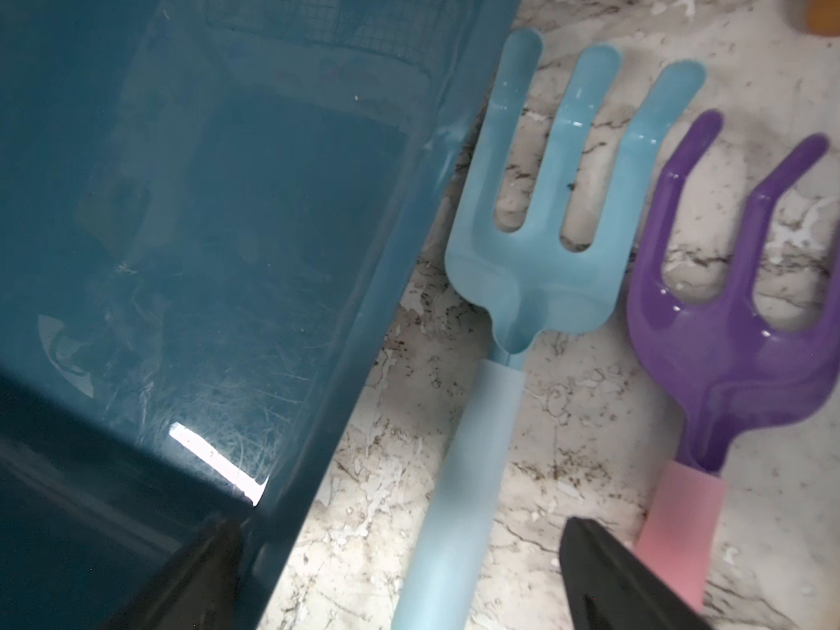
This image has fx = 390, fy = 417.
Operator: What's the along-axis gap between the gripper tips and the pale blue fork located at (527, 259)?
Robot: 8 cm along the approach axis.
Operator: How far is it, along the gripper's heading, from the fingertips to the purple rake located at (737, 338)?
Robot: 6 cm forward.
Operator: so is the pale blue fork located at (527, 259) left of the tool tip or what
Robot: no
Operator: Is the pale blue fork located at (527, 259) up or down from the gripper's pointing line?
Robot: It's up in the gripper's frame.
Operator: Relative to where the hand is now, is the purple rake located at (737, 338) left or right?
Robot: Right for the purple rake located at (737, 338).
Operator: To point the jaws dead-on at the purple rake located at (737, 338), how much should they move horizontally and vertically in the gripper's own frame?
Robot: Move 12 cm right and 2 cm up.
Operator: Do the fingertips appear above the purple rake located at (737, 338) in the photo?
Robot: No.
